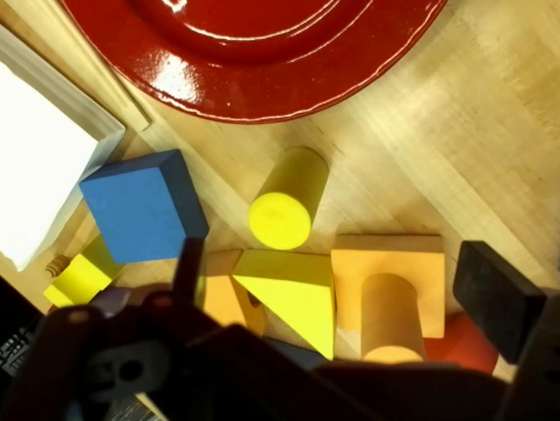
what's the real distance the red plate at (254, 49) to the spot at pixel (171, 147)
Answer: About 10.2 centimetres, straight-line.
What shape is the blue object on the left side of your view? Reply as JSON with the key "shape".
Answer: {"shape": "rectangular block"}
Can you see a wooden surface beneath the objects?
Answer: Yes, the objects are on a light wooden surface.
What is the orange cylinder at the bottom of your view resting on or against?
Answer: an orange square block
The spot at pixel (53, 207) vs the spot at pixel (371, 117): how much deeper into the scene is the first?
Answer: The gap is 5.4 centimetres.
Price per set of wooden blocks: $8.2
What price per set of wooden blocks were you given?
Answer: The price given is $8.2 per set.
